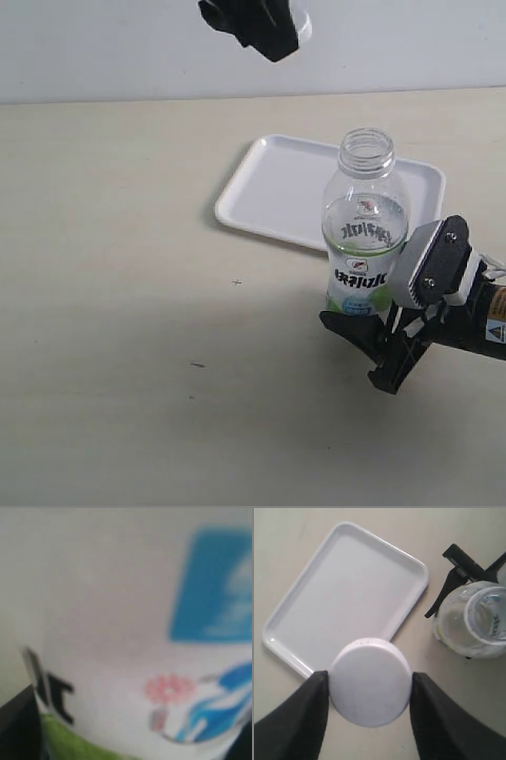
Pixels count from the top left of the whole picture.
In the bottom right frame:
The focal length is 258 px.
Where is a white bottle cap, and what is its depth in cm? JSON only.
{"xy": [370, 682], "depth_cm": 10.9}
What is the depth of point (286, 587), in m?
0.451
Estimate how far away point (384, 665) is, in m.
0.110
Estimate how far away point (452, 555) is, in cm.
31.0
